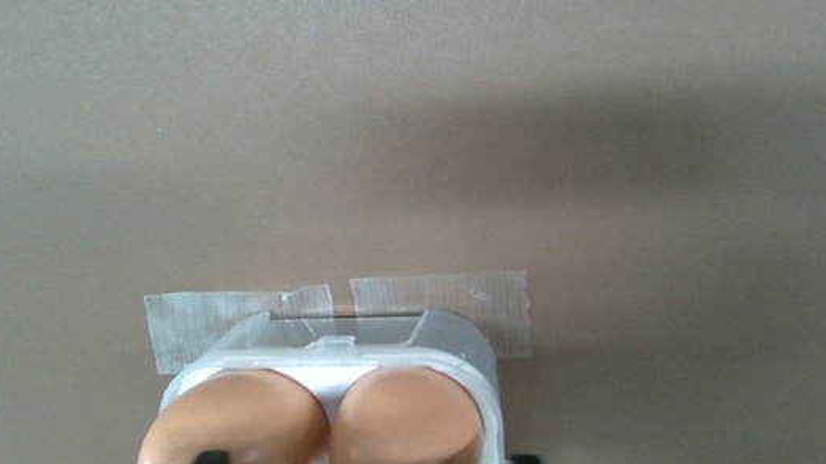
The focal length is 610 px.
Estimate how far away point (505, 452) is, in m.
0.21
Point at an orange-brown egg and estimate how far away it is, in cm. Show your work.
Position in the image: (407, 426)
Endpoints: (329, 448), (481, 448)
Apparent size = 481 − 329 = 152 px
Physical size ≈ 3.9 cm
Distance = focal length × physical size / apparent size = 610 × 3.9 / 152 = 15.7 cm
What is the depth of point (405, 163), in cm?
18.5
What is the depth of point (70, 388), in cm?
22.6
